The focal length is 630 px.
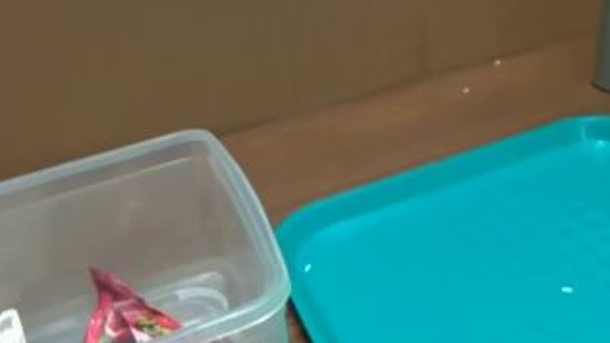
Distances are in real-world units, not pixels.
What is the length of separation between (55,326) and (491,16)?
1.687ft

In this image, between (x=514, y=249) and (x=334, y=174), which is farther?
(x=334, y=174)

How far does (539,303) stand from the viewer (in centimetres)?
34.2

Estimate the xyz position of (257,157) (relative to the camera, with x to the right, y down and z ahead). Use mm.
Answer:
(-43, -13, 572)

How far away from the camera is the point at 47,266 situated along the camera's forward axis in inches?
14.82

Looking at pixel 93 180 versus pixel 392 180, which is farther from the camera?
pixel 392 180

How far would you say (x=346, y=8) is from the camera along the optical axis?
0.611 metres

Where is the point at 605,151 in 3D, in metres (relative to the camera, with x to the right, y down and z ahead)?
(0.226, -0.015, 0.467)

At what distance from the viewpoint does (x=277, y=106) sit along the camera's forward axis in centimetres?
63.4

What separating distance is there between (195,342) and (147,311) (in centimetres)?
12.9

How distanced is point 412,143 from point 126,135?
0.271m

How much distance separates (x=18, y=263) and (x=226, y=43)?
29.8cm

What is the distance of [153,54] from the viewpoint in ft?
1.899

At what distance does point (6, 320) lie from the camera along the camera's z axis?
0.340m

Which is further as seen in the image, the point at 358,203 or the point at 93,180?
the point at 358,203

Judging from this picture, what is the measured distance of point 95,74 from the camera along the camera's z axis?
1.874ft

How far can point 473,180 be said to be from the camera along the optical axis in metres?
0.464

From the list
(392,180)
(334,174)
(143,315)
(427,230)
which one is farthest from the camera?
(334,174)

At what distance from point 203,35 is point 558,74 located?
35.2 cm

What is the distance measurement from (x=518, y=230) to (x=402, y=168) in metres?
0.127

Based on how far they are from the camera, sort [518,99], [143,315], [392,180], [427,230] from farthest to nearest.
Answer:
[518,99] → [392,180] → [427,230] → [143,315]

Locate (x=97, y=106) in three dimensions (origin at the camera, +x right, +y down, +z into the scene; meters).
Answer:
(-0.192, -0.060, 0.585)

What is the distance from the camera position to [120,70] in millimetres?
577
